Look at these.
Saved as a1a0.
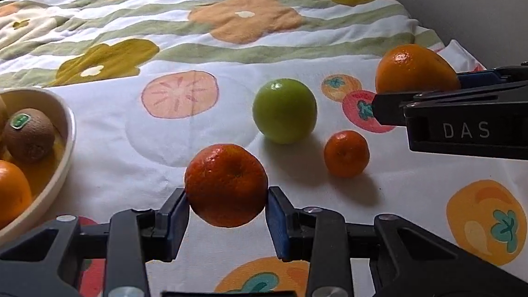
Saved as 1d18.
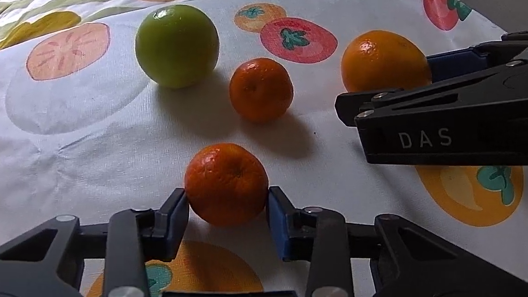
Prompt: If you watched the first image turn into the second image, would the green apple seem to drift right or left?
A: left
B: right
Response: A

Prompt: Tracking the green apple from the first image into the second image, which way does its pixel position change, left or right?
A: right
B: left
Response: B

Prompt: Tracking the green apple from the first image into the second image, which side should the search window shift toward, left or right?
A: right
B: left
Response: B

